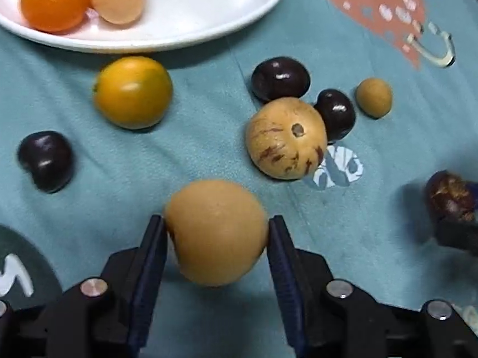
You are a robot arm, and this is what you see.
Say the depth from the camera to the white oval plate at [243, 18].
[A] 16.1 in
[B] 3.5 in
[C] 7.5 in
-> [C]
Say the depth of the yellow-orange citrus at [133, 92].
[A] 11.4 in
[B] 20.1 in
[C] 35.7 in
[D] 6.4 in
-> [D]
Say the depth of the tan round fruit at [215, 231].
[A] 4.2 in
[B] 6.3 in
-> [A]
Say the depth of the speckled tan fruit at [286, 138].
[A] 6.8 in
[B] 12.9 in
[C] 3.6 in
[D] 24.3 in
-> [A]
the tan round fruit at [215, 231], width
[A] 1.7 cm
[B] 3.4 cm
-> [B]
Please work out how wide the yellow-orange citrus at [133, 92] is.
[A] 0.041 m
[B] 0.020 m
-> [A]
